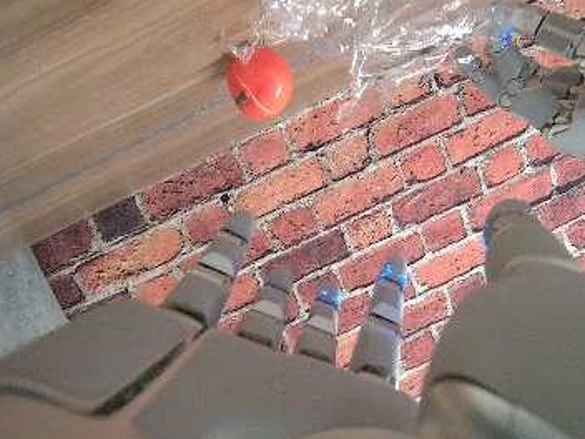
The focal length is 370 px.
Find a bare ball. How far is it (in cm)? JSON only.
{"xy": [256, 78], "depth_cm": 32.3}
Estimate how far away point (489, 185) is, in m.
0.758
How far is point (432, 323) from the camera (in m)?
0.804
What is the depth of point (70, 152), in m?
0.364
